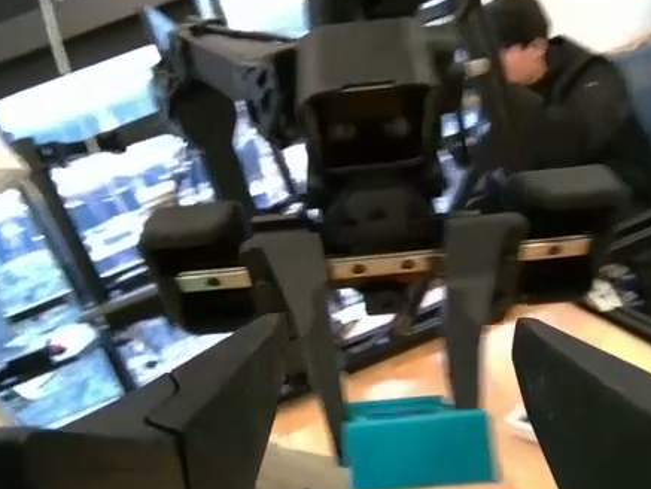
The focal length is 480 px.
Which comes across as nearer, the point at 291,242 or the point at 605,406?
the point at 605,406

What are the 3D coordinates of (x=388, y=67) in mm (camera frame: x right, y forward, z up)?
(22, 166, 61)

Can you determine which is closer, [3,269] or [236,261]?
[236,261]

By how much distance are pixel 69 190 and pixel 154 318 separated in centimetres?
35.7

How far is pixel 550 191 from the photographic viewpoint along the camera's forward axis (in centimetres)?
17.6

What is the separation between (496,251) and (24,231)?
11.712ft

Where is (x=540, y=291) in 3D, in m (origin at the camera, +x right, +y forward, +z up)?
(0.095, 0.208, -0.021)

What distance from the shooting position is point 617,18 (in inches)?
114.18

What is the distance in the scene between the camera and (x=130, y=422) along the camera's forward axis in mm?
61

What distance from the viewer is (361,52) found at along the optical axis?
17.0cm

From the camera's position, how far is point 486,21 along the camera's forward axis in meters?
0.579

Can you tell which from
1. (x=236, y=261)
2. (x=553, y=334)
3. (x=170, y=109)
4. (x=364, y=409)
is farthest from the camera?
(x=170, y=109)

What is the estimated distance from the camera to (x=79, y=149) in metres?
1.161

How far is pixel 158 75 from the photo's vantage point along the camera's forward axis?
48.8 centimetres

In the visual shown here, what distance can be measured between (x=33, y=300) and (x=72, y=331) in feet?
4.314

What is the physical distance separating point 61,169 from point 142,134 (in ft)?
0.651

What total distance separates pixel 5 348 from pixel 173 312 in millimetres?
3179

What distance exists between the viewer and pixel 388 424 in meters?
0.109

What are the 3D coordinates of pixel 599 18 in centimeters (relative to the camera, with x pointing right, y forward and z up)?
(169.7, 288.4, 139.6)

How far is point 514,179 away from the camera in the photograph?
18.9cm

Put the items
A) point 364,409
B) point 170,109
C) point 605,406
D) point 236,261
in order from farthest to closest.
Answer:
point 170,109 > point 236,261 > point 364,409 > point 605,406

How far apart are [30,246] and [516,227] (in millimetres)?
3556

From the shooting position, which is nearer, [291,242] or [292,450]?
[291,242]
